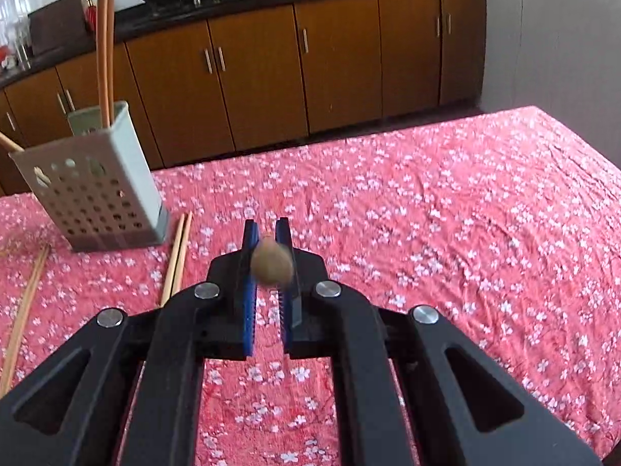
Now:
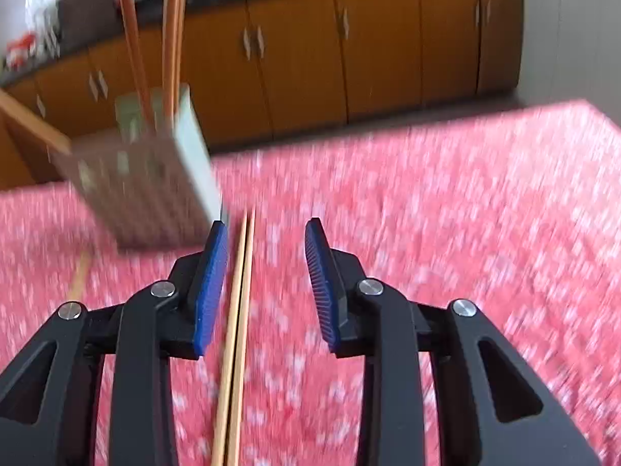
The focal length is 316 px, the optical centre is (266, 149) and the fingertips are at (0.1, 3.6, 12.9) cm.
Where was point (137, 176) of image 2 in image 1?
[83, 180]
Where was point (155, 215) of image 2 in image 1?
[100, 215]
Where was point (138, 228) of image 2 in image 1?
[87, 227]
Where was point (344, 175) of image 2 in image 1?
[278, 178]
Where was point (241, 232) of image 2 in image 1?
[178, 231]
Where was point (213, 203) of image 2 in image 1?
[151, 202]
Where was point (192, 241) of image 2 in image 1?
[134, 239]
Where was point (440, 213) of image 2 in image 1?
[368, 211]
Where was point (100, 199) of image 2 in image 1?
[52, 202]
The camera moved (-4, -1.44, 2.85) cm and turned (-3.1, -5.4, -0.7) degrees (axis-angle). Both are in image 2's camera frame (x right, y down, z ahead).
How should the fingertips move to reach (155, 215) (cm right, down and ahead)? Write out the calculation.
Match in image 1: (100, 215)
Lens distortion: too large to triangulate
Depth ≈ 27.2 cm
Right of the camera ≈ -10.2 cm
Down from the camera ≈ 6.0 cm
From the fingertips = (right, down, depth) − fingertips = (-10.2, 6.0, 27.2) − (0.1, 3.6, 12.9) = (-10.3, 2.4, 14.3) cm
If I closed now, would that point be between the fingertips? no
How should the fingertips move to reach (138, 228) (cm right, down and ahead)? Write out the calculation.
Match in image 1: (87, 227)
Lens distortion: too large to triangulate
Depth ≈ 28.4 cm
Right of the camera ≈ -12.6 cm
Down from the camera ≈ 7.7 cm
From the fingertips = (right, down, depth) − fingertips = (-12.6, 7.7, 28.4) − (0.1, 3.6, 12.9) = (-12.7, 4.1, 15.5) cm
If I closed now, would that point be between the fingertips? no
